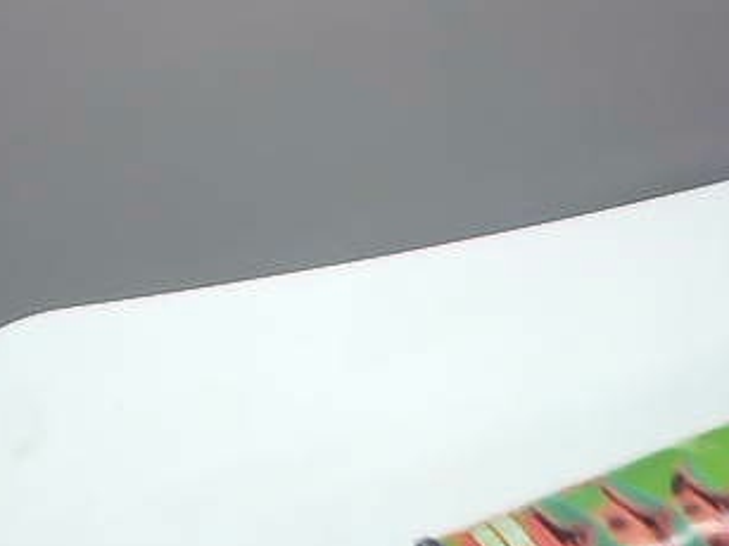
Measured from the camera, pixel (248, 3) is 0.764 meters away.
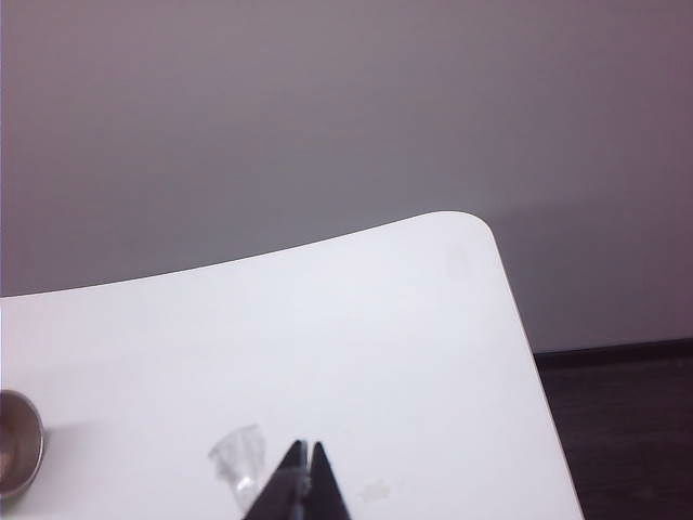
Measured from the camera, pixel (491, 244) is 0.430 meters away.
